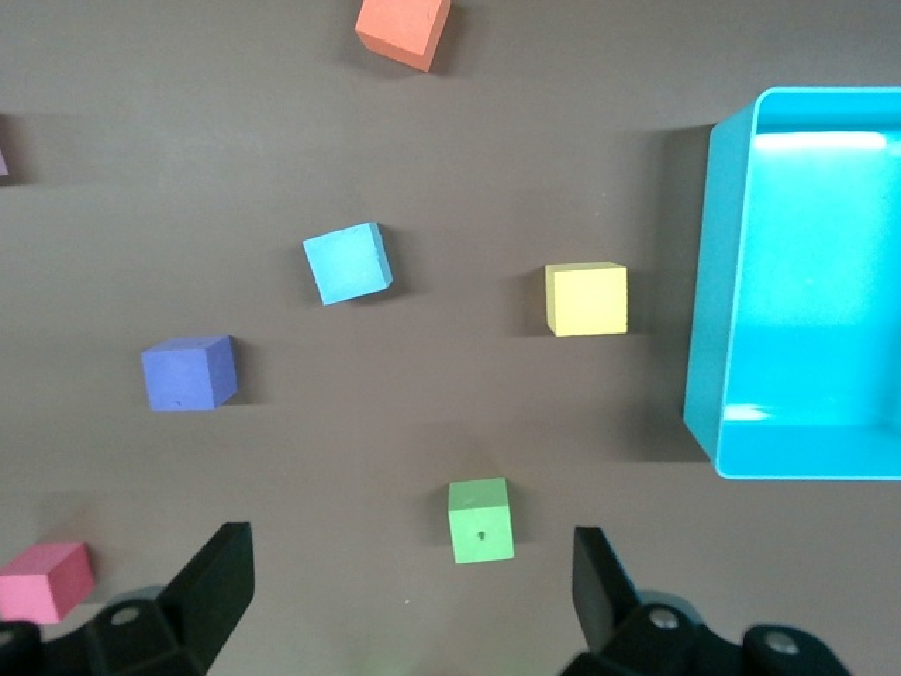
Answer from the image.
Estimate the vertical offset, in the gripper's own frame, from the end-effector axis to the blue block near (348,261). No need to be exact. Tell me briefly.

Approximately 92 millimeters up.

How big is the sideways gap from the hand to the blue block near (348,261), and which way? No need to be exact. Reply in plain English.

80 millimeters to the left to line up with the blue block near (348,261).

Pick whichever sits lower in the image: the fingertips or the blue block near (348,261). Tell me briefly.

In the image, the fingertips appear lower than the blue block near (348,261).

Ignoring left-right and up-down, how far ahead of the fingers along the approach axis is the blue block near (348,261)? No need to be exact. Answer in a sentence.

The blue block near (348,261) is 335 millimeters ahead.

